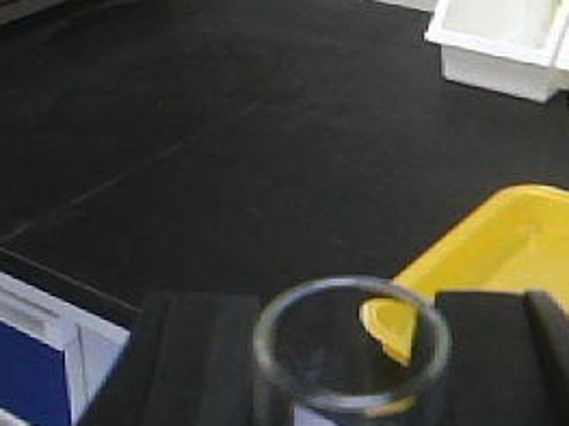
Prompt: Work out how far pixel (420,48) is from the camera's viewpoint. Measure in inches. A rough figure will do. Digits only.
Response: 52

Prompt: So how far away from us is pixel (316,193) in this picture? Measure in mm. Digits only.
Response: 998

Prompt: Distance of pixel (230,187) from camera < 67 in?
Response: Yes

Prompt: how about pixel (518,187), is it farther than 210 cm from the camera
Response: No

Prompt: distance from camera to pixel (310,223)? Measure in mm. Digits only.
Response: 947

